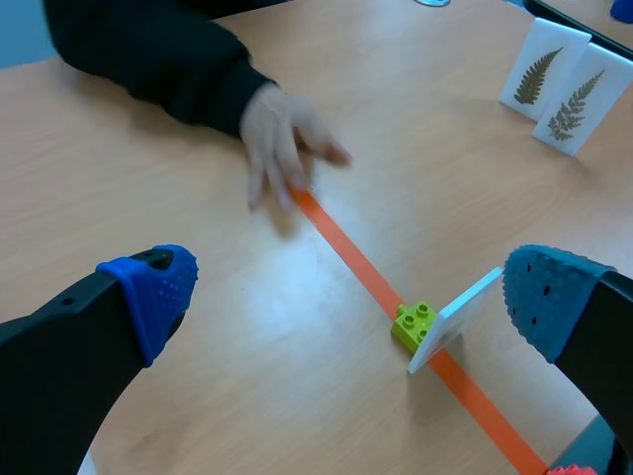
Guess how far the spot at pixel column 33, row 202 is from the lens. Answer: 14.4 inches
What's the difference between how far the spot at pixel column 265, row 331 is and how far the spot at pixel column 607, row 337 is from the camera? Answer: 9.1 inches
What depth does the camera see the small brick at column 415, row 326 at? Answer: 11.9 inches
What's the length of the vector from the small brick at column 415, row 326 to the spot at pixel column 283, row 182? Answer: 7.3 inches
the depth at the spot at pixel column 121, row 292? Answer: 3.3 inches
